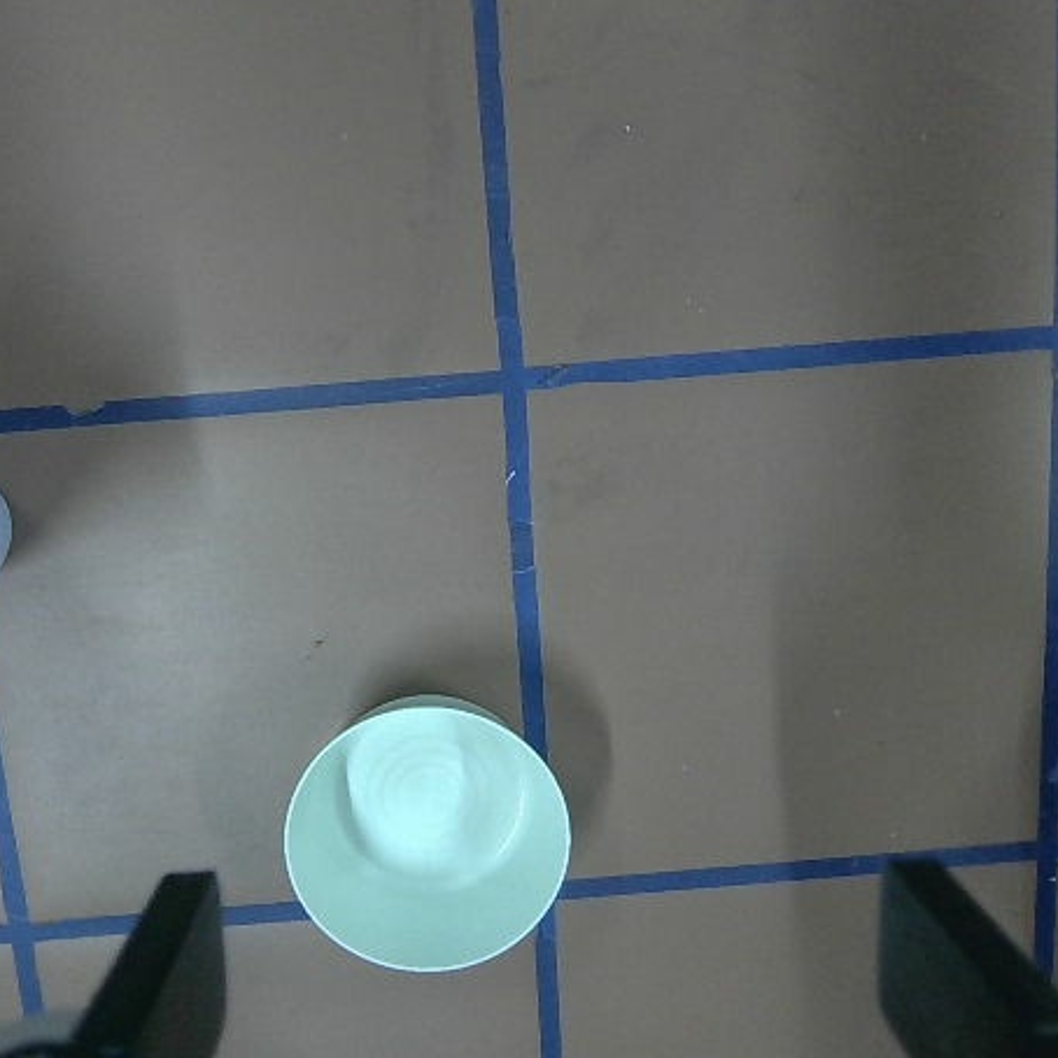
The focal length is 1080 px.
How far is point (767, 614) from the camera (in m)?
0.479
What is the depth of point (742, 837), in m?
0.500
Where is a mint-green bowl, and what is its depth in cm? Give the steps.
Pixel: (429, 835)
Opposite edges: (329, 742), (525, 938)
Size in pixels = sqrt((525 - 329)^2 + (938 - 742)^2) = 277 px
Actual size ≈ 11.7 cm
Depth = focal length * actual size / size in pixels = 1080 * 11.7 / 277 = 45.6 cm
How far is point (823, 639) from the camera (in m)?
0.482
